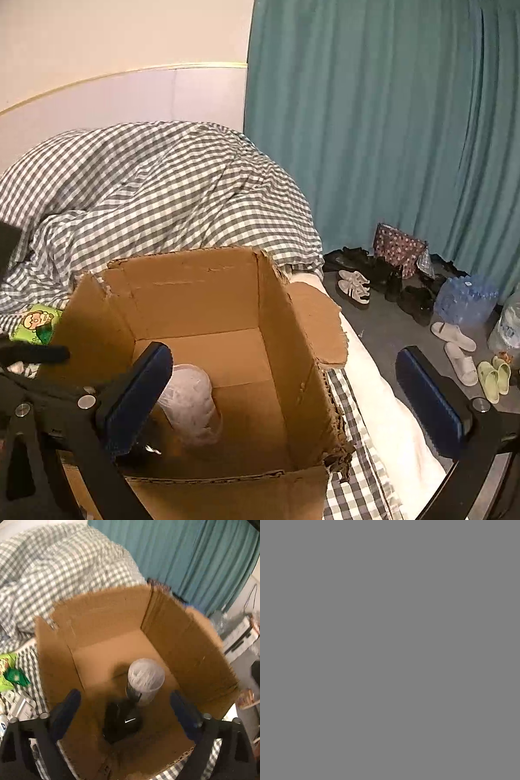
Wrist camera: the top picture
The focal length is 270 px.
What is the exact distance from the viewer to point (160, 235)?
42.9cm

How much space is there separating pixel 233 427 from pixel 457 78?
2.13 metres

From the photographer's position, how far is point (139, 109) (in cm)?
101.9

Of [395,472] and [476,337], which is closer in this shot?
[395,472]

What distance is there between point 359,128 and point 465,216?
111.9 cm

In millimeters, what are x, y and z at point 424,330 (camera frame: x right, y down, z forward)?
(868, 379, 1202)

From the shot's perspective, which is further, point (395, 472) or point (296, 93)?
point (296, 93)

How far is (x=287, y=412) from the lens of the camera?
0.27m

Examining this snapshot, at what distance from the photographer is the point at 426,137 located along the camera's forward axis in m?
1.36

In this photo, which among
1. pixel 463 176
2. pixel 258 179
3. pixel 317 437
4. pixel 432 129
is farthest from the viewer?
pixel 463 176

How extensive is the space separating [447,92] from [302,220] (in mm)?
1617

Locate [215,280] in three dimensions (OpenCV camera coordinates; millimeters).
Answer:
(-60, 27, 366)

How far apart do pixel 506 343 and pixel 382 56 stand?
1719 millimetres

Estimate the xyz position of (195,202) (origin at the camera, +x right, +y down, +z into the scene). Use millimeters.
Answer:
(-113, -101, 459)

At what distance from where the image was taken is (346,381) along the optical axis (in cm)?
32.4

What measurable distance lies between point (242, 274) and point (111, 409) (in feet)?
1.00

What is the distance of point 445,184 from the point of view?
5.037ft

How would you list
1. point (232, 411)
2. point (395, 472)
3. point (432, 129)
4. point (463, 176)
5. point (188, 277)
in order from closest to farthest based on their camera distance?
point (395, 472) < point (232, 411) < point (188, 277) < point (432, 129) < point (463, 176)

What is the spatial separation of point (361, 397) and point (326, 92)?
1374 mm

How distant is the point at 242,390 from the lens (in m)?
0.33

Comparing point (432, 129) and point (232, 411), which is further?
point (432, 129)

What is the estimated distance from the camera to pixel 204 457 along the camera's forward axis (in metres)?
0.24

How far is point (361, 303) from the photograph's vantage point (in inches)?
53.49
